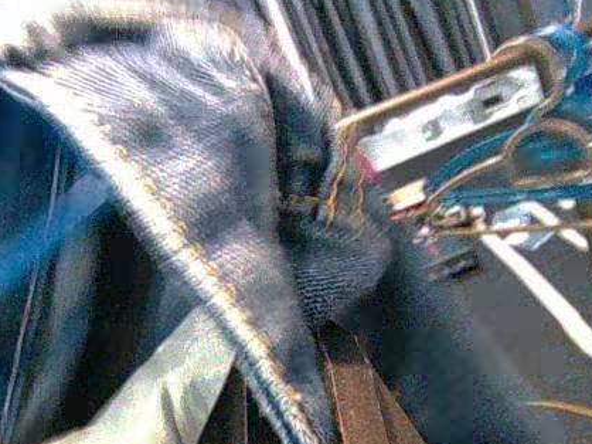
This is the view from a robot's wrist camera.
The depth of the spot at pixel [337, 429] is 6.9 cm.
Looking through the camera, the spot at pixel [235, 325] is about 7.0 cm away.
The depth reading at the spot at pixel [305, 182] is 10.4 cm.
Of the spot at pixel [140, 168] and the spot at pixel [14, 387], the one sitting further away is the spot at pixel [14, 387].
